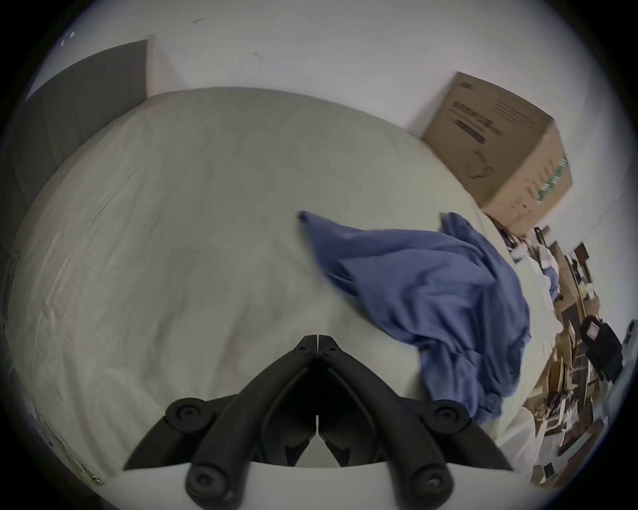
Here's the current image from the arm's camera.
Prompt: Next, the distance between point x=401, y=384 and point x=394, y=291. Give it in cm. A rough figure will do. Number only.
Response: 9

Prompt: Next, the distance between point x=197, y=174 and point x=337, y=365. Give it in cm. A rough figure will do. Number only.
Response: 27

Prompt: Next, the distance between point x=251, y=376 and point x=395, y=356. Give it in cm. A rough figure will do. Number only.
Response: 13

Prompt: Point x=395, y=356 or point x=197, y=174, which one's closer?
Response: point x=395, y=356

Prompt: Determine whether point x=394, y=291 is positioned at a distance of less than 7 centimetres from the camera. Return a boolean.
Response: False

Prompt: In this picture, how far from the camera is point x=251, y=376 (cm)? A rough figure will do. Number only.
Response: 11

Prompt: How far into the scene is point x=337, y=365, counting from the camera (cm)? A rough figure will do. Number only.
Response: 7

